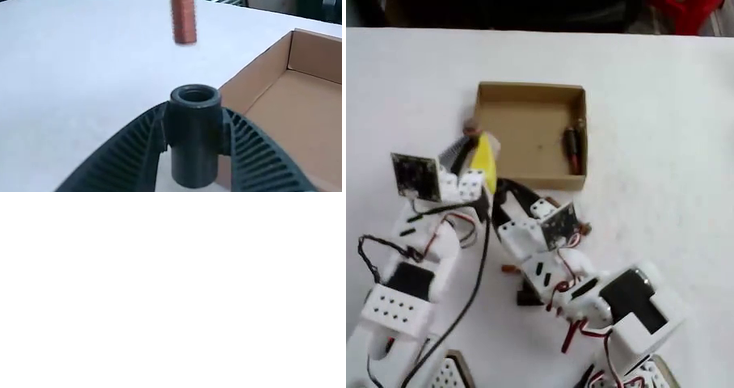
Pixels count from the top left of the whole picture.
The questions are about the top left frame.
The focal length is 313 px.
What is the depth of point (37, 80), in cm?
32.5
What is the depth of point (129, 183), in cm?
8.8
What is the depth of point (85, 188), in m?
0.084
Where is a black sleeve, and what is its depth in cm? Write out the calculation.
Location: (195, 138)
Edges: (194, 84), (198, 187)
Span in the image = √((198 - 194)² + (187 - 84)²) = 103 px
Physical span ≈ 4.1 cm
Depth = focal length · physical span / span in the image = 313 · 4.1 / 103 = 12.5 cm
